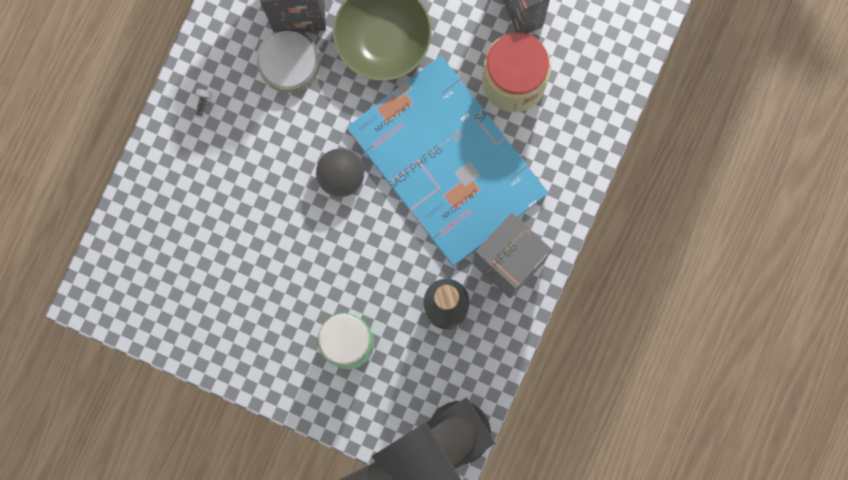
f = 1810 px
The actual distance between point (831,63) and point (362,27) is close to 1.09 m.
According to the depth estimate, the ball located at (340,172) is 2.43 m from the camera.
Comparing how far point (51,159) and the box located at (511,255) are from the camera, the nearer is the box located at (511,255).
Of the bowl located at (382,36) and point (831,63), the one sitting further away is point (831,63).
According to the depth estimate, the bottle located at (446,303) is 2.25 m from the camera.
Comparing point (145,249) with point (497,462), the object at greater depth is point (497,462).
